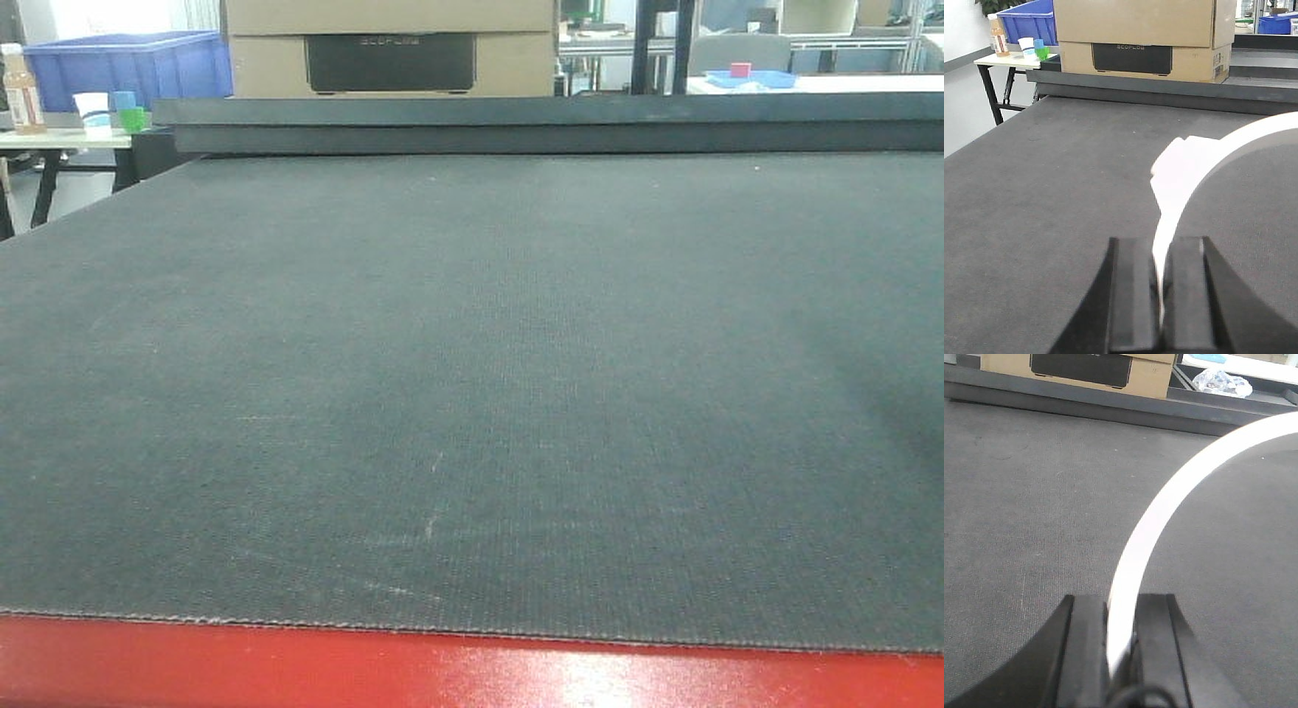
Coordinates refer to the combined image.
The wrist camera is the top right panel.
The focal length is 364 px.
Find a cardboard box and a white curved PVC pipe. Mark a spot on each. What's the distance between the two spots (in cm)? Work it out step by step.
Cardboard box: at (1145, 33), depth ≈ 97.8 cm
White curved PVC pipe: at (1292, 127), depth ≈ 11.9 cm
Gap in the image plane ≈ 35.0 cm
Depth gap = 97.8 - 11.9 = 85.9 cm
Straight-line distance = √(gap in the image plane² + depth gap²) = √(35.0² + 85.9²) = 92.8 cm
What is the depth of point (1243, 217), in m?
0.612
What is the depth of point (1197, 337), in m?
0.074
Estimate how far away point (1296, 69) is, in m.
1.126
